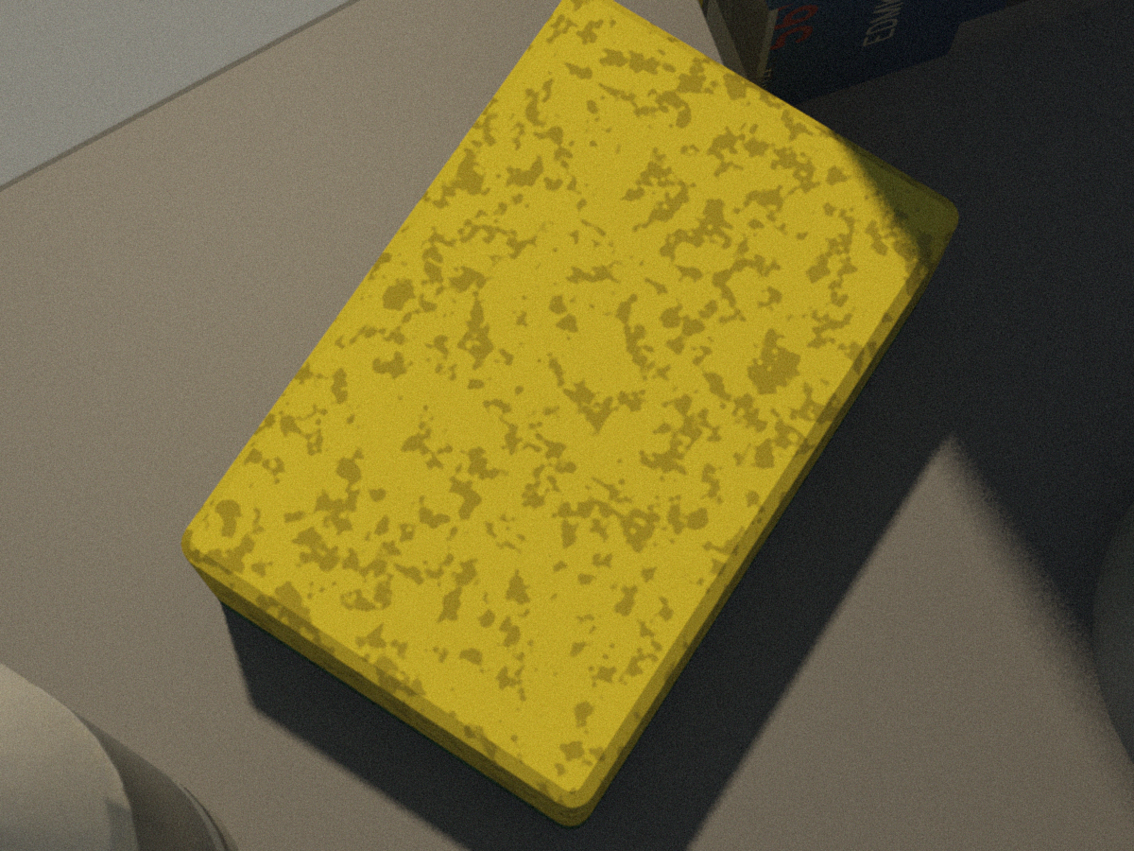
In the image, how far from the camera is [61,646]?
36.2 cm

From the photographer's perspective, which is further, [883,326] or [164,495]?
[164,495]

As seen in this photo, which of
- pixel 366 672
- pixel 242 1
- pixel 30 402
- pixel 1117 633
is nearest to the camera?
pixel 366 672

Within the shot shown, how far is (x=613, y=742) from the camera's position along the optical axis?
32.0 cm

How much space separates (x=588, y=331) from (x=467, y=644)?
0.051 meters

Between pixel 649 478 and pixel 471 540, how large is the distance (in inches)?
1.10

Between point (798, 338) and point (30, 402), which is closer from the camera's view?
point (798, 338)

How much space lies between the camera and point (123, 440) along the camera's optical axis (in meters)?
0.371

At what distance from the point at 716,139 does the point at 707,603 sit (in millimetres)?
72

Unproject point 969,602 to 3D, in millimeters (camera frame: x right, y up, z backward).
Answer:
(66, -29, -364)

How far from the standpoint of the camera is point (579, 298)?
337 mm

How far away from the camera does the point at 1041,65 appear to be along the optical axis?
0.390 m

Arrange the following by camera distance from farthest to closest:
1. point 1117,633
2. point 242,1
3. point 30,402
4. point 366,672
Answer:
point 242,1 > point 30,402 > point 1117,633 > point 366,672

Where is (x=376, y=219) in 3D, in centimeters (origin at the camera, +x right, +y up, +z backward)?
(-3.3, 3.5, -38.2)

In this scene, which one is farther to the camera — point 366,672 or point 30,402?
point 30,402

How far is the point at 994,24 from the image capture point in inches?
15.08

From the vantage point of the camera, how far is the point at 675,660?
0.324 m

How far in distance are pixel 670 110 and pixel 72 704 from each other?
0.135 m

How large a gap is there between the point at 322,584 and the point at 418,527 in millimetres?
16

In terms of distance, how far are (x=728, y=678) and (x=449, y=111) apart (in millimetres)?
109

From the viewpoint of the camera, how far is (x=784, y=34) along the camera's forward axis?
1.166 feet

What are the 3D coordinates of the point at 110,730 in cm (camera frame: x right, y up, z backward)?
(-7.3, -4.9, -35.8)

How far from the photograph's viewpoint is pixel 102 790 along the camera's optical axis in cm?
24.1
